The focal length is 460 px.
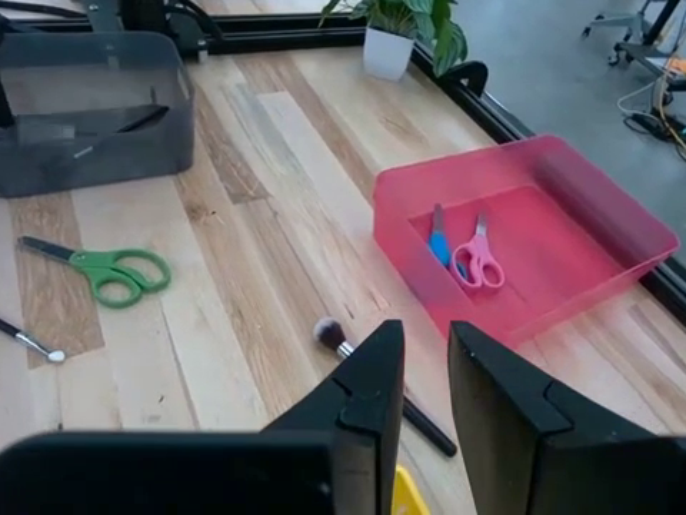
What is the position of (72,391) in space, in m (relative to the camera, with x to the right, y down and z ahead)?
(-0.183, 0.091, 0.330)

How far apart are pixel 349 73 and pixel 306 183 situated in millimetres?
258

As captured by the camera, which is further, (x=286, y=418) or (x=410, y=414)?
(x=410, y=414)

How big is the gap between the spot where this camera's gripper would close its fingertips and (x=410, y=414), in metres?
0.254

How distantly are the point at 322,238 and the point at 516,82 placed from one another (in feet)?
9.082

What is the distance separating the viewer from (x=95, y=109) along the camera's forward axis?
1.749ft

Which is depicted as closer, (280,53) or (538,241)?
(538,241)

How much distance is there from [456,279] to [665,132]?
288.3 cm

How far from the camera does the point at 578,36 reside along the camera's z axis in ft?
11.248

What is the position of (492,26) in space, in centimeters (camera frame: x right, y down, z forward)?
(108.6, -167.6, 328.3)

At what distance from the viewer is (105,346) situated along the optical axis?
1.160 ft

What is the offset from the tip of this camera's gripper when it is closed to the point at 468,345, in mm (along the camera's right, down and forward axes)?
(4, -2, -20)

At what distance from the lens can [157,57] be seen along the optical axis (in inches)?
20.50

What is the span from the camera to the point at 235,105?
0.581 meters

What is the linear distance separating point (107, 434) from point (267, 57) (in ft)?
2.312

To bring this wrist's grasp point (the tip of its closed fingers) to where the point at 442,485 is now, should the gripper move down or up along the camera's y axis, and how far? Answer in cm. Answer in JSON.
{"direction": "down", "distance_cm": 14.0}

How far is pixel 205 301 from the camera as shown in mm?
391

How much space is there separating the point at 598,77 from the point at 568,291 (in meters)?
3.188

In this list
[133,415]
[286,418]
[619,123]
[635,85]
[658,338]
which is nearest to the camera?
[286,418]

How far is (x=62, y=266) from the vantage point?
0.394 metres

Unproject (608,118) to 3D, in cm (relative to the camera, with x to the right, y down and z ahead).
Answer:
(158.8, -83.6, 264.7)

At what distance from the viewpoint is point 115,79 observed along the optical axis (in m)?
0.532

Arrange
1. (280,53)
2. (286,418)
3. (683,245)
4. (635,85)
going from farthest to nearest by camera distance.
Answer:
1. (635,85)
2. (683,245)
3. (280,53)
4. (286,418)

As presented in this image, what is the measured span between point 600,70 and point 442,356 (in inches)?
136.77

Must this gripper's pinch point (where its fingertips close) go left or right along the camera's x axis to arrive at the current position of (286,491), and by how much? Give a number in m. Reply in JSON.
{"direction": "left", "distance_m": 0.024}

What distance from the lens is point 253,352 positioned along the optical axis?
0.366 metres

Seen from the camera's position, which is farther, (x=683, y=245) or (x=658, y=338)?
(x=683, y=245)
